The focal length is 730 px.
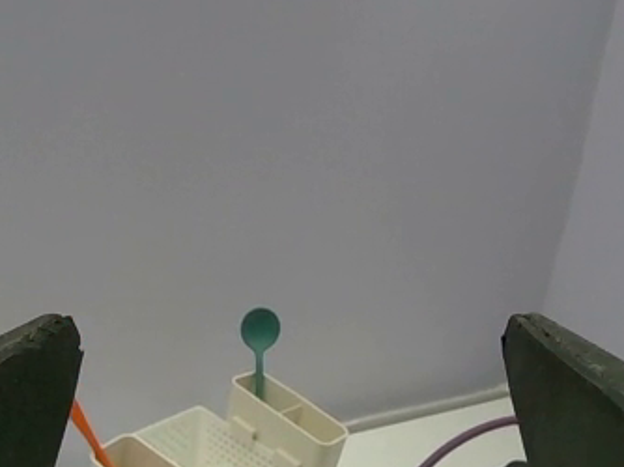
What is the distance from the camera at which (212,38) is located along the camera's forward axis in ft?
2.26

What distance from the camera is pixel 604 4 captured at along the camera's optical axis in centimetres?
93.1

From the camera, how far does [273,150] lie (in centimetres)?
76.5

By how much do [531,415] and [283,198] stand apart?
669 mm

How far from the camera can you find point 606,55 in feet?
3.17

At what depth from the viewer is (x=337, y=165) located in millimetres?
812

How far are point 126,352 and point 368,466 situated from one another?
1.055 ft

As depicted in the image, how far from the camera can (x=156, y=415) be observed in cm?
80.3

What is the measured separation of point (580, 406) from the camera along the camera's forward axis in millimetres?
103

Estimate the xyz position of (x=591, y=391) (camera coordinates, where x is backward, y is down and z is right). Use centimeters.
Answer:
(-9.8, 2.1, 3.8)

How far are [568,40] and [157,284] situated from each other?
23.37 inches

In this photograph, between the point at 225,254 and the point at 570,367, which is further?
the point at 225,254

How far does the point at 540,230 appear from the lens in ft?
3.36

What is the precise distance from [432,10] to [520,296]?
450 mm

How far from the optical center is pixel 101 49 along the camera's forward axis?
0.64 metres

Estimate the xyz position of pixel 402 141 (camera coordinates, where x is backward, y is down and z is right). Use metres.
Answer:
(-0.847, -0.106, 0.105)

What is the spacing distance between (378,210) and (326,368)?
8.30 inches

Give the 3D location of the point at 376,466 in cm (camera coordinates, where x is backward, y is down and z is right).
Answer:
(-86.7, 27.8, 7.7)

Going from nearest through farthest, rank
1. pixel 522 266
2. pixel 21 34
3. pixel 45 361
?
pixel 45 361, pixel 21 34, pixel 522 266

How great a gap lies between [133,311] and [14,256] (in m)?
0.13

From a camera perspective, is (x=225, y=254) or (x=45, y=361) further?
(x=225, y=254)

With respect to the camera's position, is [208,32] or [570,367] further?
[208,32]

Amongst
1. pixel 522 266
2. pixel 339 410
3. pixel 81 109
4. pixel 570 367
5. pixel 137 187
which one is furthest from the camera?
pixel 522 266
